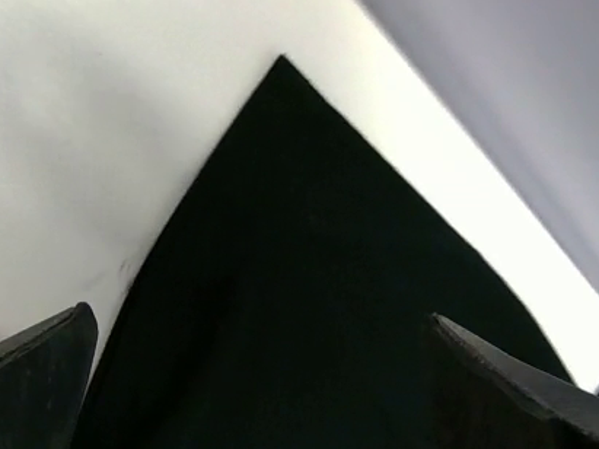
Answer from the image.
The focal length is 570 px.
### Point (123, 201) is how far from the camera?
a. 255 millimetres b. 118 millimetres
a

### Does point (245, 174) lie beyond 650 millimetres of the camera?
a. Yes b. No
b

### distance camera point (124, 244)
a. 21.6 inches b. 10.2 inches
b

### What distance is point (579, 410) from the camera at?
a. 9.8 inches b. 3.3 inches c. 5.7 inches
b

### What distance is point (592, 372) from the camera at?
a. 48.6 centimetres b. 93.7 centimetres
a

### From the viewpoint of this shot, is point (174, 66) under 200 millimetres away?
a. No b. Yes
a

